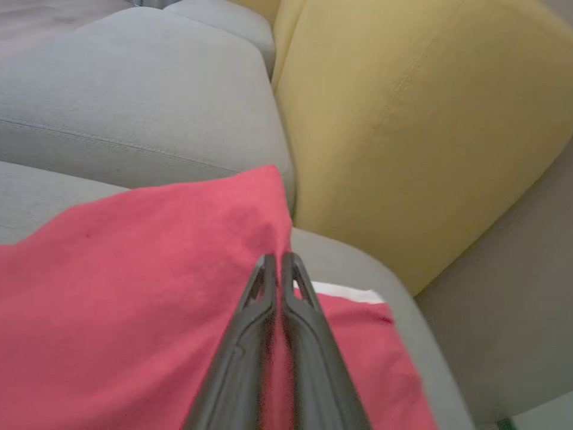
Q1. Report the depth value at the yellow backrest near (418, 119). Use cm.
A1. 38.3

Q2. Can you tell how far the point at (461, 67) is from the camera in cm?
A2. 35.8

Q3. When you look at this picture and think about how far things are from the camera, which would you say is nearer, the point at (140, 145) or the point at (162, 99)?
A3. point at (140, 145)

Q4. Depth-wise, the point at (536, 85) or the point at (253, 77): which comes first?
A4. point at (536, 85)

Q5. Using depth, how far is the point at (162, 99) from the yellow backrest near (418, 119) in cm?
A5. 42.9

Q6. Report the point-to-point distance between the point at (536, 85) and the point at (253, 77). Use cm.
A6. 77.4

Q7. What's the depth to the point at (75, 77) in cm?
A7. 48.8

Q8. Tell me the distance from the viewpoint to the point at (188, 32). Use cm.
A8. 104.8

